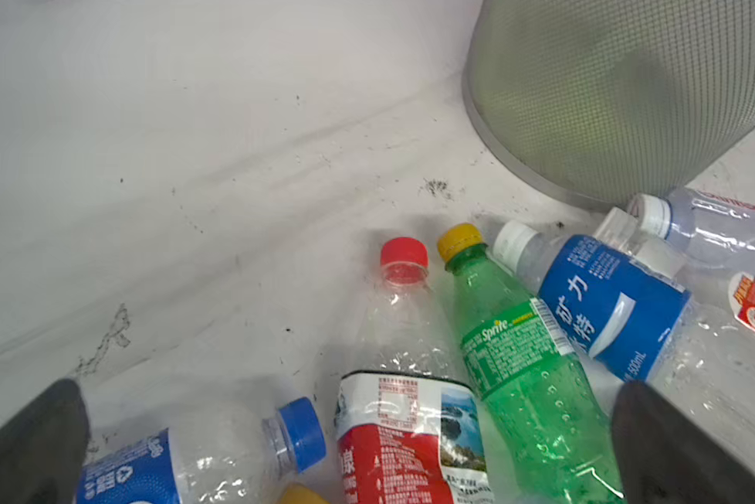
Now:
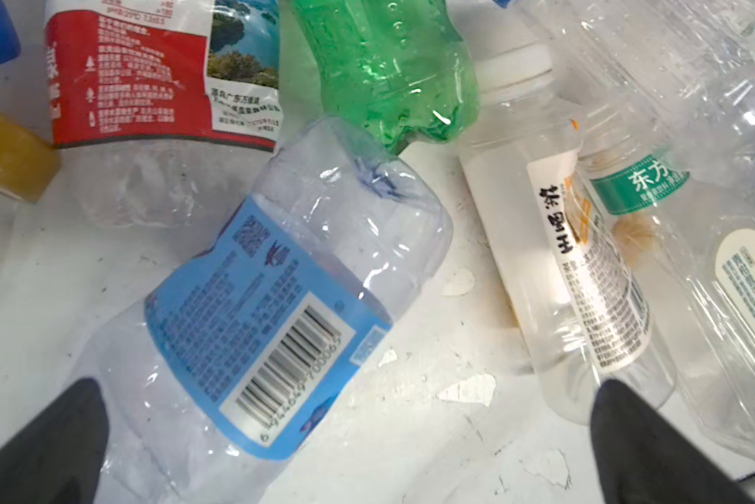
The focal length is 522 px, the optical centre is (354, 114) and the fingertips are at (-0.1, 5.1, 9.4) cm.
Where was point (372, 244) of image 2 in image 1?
out of view
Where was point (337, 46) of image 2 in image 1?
[521, 434]
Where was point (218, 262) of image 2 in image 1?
out of view
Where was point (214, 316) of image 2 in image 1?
out of view
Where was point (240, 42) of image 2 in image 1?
[459, 437]
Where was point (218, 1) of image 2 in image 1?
[443, 408]
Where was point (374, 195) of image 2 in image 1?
out of view
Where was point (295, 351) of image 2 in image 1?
out of view
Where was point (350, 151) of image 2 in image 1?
out of view
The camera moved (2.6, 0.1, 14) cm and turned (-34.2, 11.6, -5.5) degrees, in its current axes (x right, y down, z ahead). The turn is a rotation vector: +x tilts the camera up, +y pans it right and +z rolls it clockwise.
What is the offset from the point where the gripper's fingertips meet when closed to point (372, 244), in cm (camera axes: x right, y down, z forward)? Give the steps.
In image 1: out of view, so can't triangulate
Depth ~ 15.5 cm
Right of the camera ~ 0.5 cm
Down from the camera ~ 3.6 cm
From the fingertips = (right, down, depth) - fingertips = (0.5, 3.6, 15.5) - (-0.1, 5.1, 9.4) = (0.6, -1.5, 6.1) cm
Between the fingers? no
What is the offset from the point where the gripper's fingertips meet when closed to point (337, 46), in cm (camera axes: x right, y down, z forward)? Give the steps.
In image 1: (521, 434)
Lens distortion: small, but non-square pixels can throw off triangulation
Depth ~ 18.5 cm
Right of the camera ~ -0.6 cm
Down from the camera ~ -2.2 cm
From the fingertips = (right, down, depth) - fingertips = (-0.6, -2.2, 18.5) - (-0.1, 5.1, 9.4) = (-0.5, -7.3, 9.1) cm
Between the fingers? no
